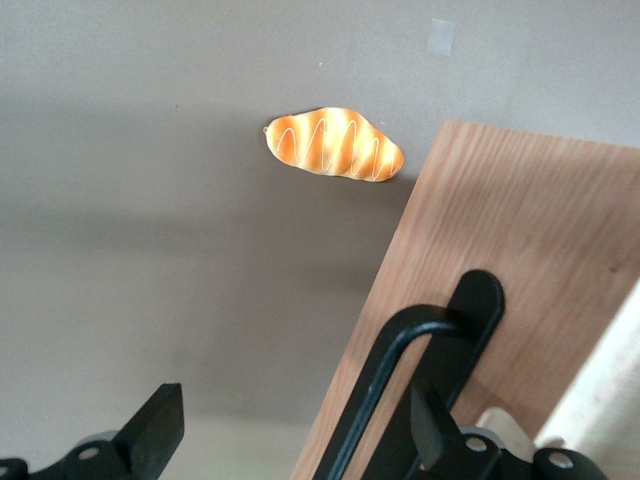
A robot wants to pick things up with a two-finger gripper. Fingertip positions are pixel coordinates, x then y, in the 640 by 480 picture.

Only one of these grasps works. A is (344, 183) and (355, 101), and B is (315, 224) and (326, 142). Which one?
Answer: A

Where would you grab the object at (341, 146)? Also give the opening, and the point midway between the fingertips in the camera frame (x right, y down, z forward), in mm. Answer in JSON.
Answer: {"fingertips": [[328, 183], [343, 96]], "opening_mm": 83, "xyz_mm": [12, -101, 375]}

